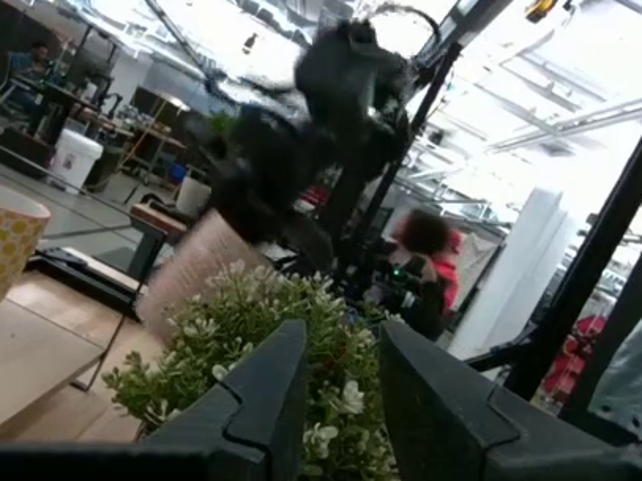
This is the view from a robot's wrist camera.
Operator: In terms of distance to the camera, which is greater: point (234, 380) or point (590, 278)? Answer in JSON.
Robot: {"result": "point (590, 278)"}
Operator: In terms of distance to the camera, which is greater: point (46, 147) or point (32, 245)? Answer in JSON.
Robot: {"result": "point (46, 147)"}
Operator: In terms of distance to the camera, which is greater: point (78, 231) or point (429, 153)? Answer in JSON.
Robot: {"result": "point (429, 153)"}
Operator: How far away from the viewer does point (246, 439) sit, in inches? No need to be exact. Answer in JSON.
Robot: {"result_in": 2}
